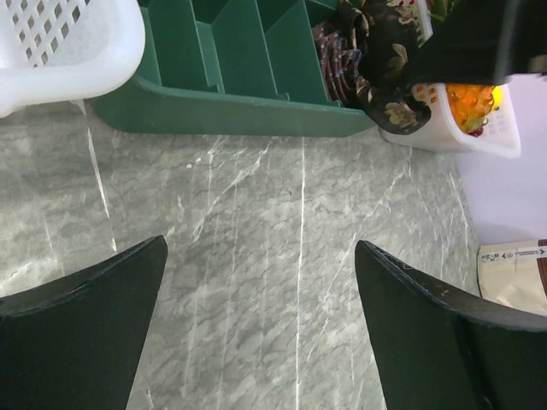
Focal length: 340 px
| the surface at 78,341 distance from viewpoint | 84 mm |
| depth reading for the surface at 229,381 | 256 mm |
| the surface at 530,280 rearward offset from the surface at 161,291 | 270 mm |
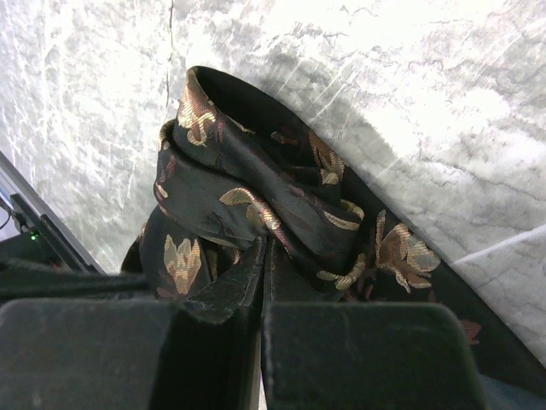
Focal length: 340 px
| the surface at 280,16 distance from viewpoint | 128 mm |
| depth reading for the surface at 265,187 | 122 mm |
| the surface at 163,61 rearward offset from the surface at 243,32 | 40 mm |
